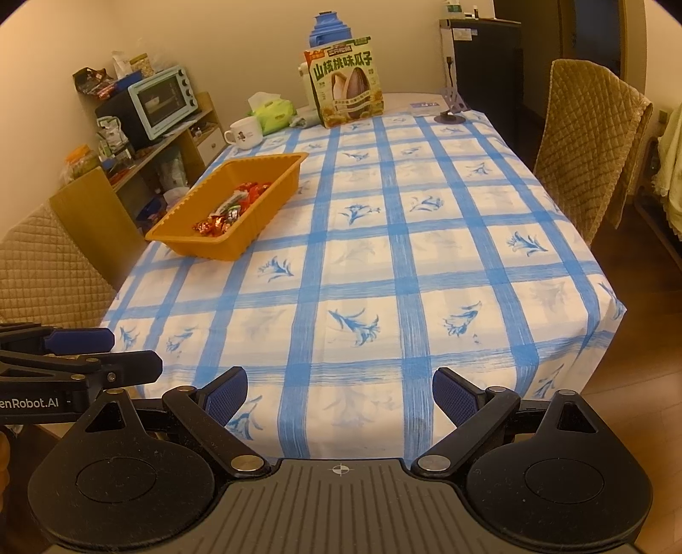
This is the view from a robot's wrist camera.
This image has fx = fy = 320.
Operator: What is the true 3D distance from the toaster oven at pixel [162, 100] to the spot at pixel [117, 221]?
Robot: I'd say 70.3 centimeters.
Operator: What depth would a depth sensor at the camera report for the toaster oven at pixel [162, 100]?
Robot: Close to 114.0 centimeters.
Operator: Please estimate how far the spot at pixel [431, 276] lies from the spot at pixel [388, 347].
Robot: My estimate is 11.1 centimeters.
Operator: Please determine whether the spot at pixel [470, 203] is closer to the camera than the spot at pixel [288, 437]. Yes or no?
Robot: no
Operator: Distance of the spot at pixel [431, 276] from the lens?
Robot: 37.9 centimeters from the camera.
